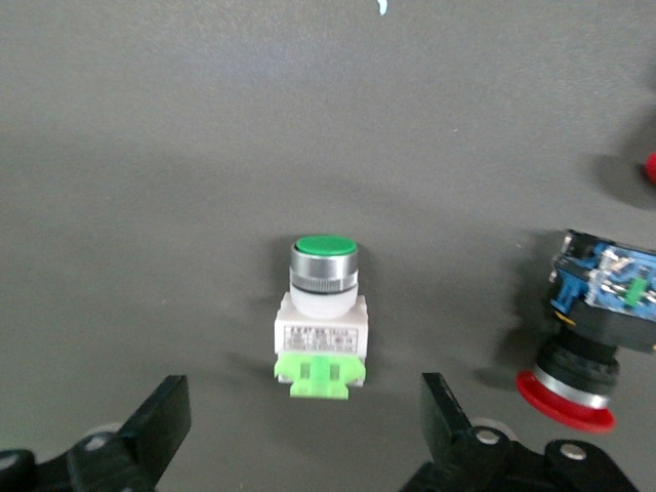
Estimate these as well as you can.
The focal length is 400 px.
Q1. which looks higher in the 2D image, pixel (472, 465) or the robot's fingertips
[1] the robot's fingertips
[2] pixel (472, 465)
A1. [1]

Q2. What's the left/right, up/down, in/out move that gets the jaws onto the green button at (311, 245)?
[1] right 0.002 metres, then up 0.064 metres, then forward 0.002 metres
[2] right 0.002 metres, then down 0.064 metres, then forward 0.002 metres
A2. [1]

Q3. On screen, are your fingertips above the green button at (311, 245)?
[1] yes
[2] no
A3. [2]

